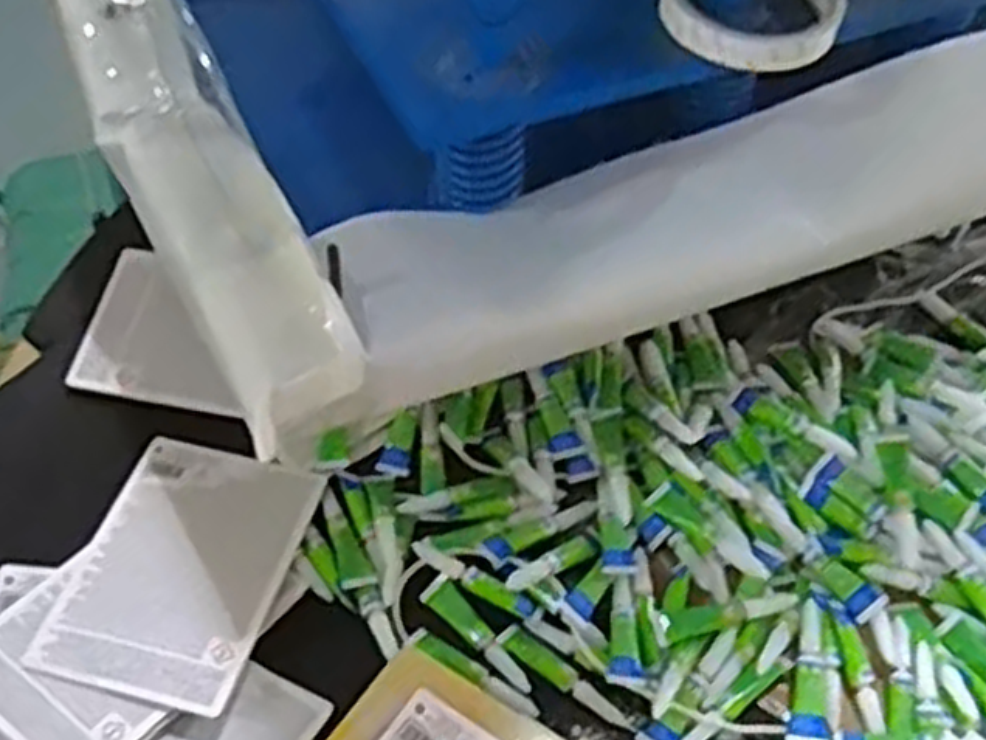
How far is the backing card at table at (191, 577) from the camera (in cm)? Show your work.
Edges: (241, 456), (125, 697)
Real size ≈ 15.3 cm
Apparent size = √((241 - 125)² + (697 - 456)²) = 267 px
Focal length ≈ 1120 px
Depth = focal length · real size / apparent size = 1120 · 15.3 / 267 = 64.2 cm
